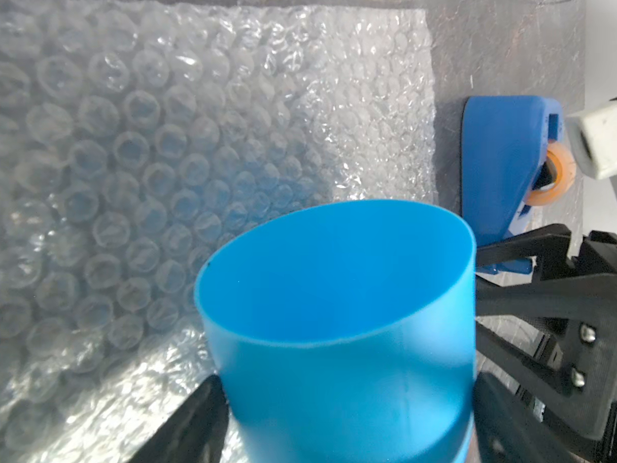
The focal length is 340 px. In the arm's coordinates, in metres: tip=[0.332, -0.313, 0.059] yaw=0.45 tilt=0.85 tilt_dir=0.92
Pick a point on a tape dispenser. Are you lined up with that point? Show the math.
Tape dispenser: pixel (501, 162)
Where the gripper would land, going straight down: (347, 383)
Offset right in the picture ≈ 0.163 m
Offset up in the picture ≈ 0.052 m
Picture right, in the arm's axes = (cos(yaw), sin(yaw)) = (cos(0.45), sin(0.45)) = (0.900, 0.435)
Picture up, in the arm's axes = (-sin(yaw), cos(yaw)) = (-0.435, 0.900)
Move = offset right × picture right + offset up × picture up = 0.163 × (0.900, 0.435) + 0.052 × (-0.435, 0.900) = (0.124, 0.118) m
Goal = tip + move = (0.332, -0.313) + (0.124, 0.118) = (0.456, -0.195) m
Distance to move = √(0.124² + 0.118²) = 0.171 m
Lined up (within 0.02 m)? 0.171 ≥ 0.02, so no
